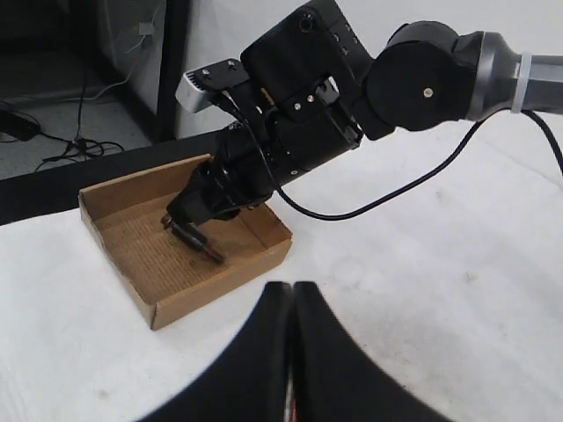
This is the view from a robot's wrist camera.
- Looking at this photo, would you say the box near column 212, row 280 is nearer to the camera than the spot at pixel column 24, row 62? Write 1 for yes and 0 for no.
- 1
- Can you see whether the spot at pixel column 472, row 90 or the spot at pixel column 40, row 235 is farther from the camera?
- The spot at pixel column 40, row 235
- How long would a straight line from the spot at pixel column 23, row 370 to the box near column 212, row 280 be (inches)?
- 6 inches
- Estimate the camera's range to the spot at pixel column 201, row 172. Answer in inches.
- 15 inches
